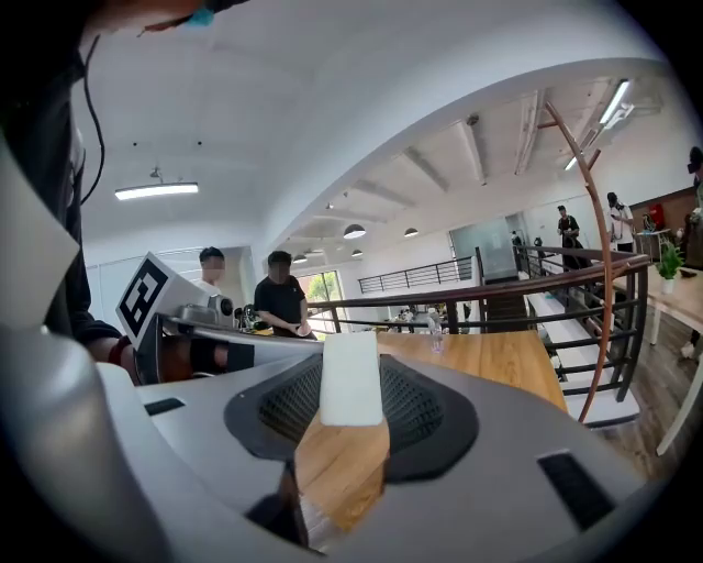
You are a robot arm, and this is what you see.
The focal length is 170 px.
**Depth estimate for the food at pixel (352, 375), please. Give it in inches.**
3.7 inches

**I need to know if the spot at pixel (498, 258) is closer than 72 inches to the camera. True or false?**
False

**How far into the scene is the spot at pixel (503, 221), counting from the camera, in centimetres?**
395.4 centimetres

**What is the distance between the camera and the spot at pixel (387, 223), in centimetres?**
676.9 centimetres

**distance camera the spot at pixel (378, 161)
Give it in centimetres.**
121.5 centimetres

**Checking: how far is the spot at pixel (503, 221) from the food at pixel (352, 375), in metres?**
6.340 metres

